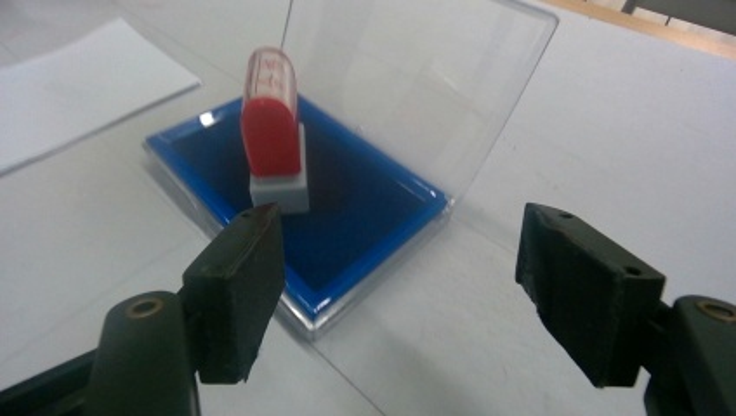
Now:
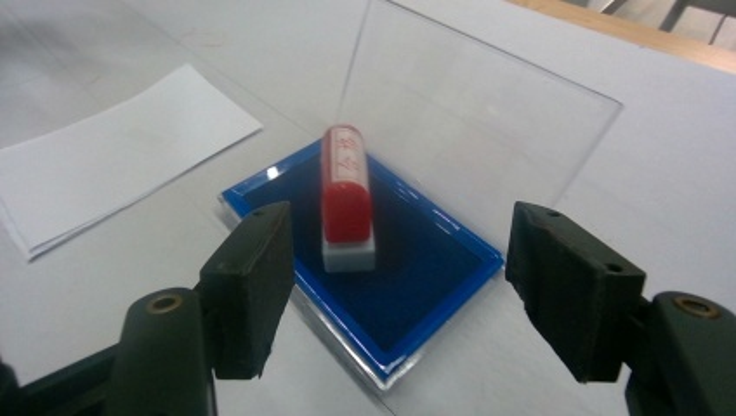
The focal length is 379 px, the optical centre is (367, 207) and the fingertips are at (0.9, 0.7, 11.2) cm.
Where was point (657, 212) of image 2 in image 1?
[602, 162]
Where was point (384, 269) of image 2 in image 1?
[319, 209]
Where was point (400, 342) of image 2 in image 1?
[332, 281]
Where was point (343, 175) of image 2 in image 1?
[263, 92]
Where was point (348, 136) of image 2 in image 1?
[273, 58]
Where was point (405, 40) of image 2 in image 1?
out of view
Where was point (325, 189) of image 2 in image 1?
[246, 112]
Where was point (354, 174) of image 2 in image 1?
[277, 92]
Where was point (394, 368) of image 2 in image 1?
[325, 308]
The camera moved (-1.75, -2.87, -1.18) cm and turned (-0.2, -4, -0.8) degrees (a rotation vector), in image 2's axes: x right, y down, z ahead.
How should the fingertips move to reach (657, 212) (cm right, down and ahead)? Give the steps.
Same point in image 1: (602, 162)
Lens distortion: small
Corrected for the turn = (602, 162) rotated by (0.2, 4, 0.8) degrees = (641, 162)
Disparity in y = 162 - 212 = -50 px
Pixels from centre = 162 - 207 = -45 px
Depth = (focal length · move down - pixels from centre · move ahead) / disparity = (379 · (-2.87) - (-45) · (-1.18)) / (-50) = (-1087.73 - 53.1) / (-50) = -1140.83 / (-50) = 22.8 cm
Right of the camera ≈ 17.6 cm
Down from the camera ≈ 0.3 cm
Offset = (right, down, depth) - fingertips = (17.6, 0.3, 22.8) - (0.9, 0.7, 11.2) = (16.7, -0.4, 11.6) cm
Between the fingers? no
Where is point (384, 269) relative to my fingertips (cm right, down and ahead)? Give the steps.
Same point in image 1: (319, 209)
Lens distortion: small
Corrected for the turn = (319, 209) rotated by (0.2, 4, 0.8) degrees = (346, 207)
Disparity in y = 207 - 269 = -62 px
Pixels from centre = 207 - 207 = 0 px
Depth = (focal length · move down - pixels from centre · move ahead) / disparity = (379 · (-2.87) - 0 · (-1.18)) / (-62) = (-1087.73 - 0) / (-62) = -1087.73 / (-62) = 17.5 cm
Right of the camera = (x - centre x) · depth / focal length = (384 - 367) · 17.5 / 379 = 0.8 cm
Down from the camera = (y - centre y) · depth / focal length = (269 - 207) · 17.5 / 379 = 2.9 cm
Offset = (right, down, depth) - fingertips = (0.8, 2.9, 17.5) - (0.9, 0.7, 11.2) = (-0.1, 2.2, 6.3) cm
Between the fingers? no
